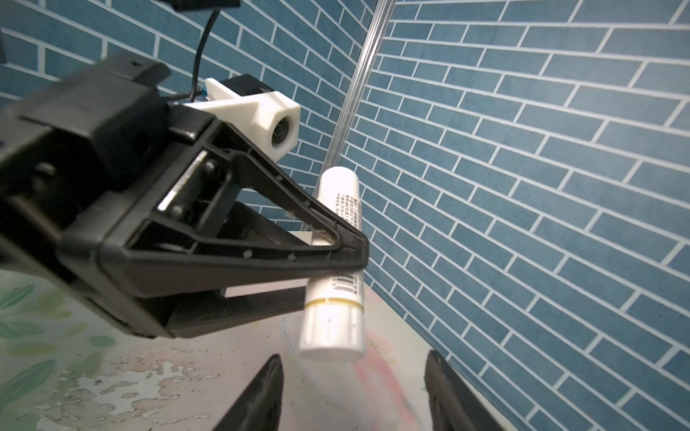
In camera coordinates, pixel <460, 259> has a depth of 538 millimeters.
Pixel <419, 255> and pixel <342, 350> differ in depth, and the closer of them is pixel <342, 350>.
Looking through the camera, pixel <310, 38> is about 602 millimeters away.
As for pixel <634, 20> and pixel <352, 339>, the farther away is pixel <634, 20>.
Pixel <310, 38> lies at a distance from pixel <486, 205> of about 558 millimeters.
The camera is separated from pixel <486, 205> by 508 millimeters.
